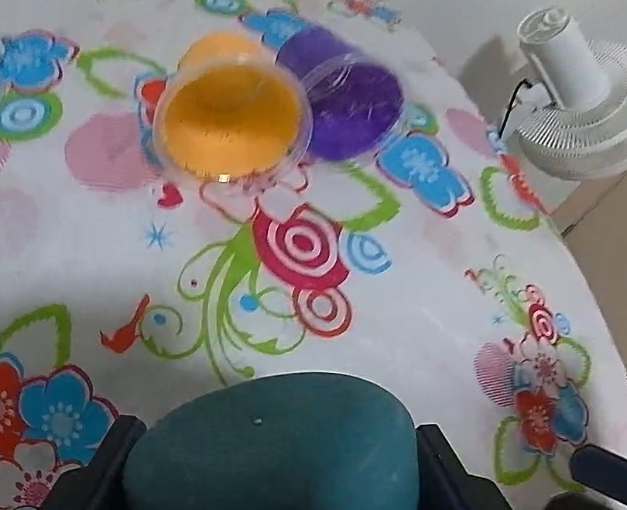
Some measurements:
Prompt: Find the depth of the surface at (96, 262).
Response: about 7.9 inches

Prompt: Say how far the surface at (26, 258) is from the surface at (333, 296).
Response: about 5.8 inches

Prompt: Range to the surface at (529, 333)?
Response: about 10.8 inches

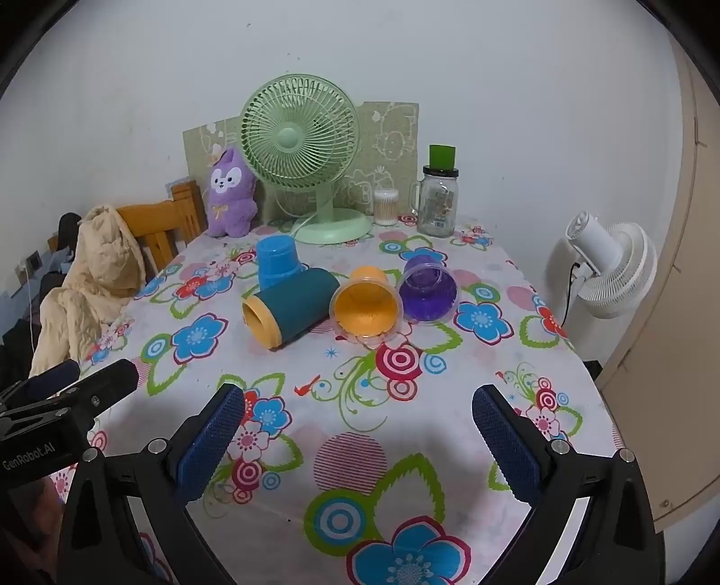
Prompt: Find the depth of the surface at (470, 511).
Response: about 6.1 inches

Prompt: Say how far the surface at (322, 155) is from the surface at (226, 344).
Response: about 12.6 inches

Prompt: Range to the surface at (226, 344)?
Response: about 12.3 inches

